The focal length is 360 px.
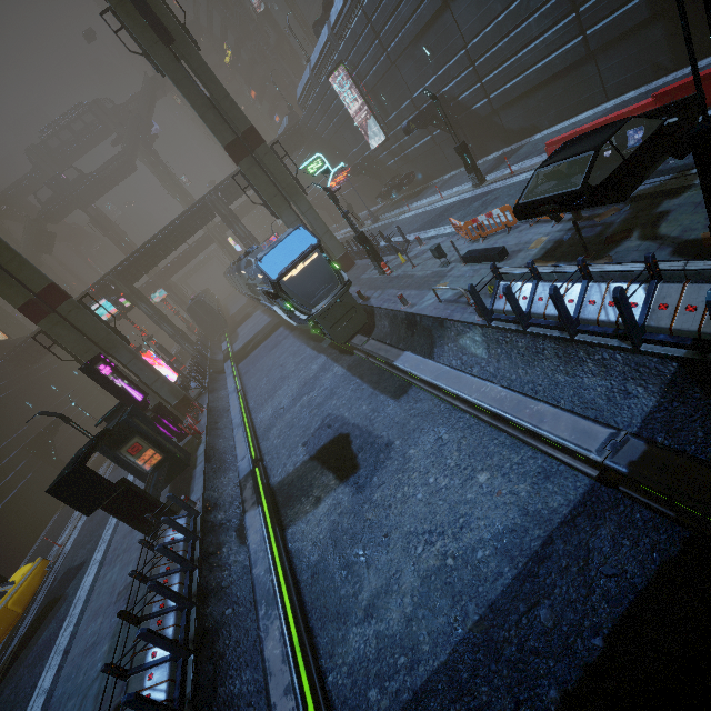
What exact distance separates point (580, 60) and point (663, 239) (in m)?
14.8

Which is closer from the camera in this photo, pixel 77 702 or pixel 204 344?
pixel 77 702

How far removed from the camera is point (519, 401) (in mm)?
7418

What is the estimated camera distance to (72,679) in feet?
30.9

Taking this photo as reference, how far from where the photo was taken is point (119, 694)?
788cm

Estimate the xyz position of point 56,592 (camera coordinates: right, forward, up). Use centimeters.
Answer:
(-1236, 1467, -979)

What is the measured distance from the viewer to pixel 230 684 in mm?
7004

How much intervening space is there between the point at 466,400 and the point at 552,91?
19.2 metres

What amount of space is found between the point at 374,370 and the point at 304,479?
4876 mm

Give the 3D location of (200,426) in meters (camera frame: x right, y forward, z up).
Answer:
(-8.48, 19.45, -3.86)

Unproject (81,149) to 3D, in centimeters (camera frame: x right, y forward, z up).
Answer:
(-5806, 7538, 4369)

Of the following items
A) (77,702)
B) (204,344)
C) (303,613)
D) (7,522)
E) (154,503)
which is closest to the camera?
(303,613)

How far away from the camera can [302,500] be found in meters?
10.8

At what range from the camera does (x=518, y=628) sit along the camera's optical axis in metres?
5.27

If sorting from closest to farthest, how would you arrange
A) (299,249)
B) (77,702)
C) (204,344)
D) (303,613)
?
(303,613) → (77,702) → (299,249) → (204,344)

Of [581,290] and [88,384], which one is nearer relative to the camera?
[581,290]

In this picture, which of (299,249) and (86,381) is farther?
(86,381)

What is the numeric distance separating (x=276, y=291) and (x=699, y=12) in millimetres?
18689

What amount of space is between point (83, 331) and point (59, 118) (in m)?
85.4

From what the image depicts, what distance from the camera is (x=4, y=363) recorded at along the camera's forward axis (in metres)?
34.6

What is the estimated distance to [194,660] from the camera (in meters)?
7.26

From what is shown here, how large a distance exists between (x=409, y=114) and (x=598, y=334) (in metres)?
26.7

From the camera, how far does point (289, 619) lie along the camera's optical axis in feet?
25.0
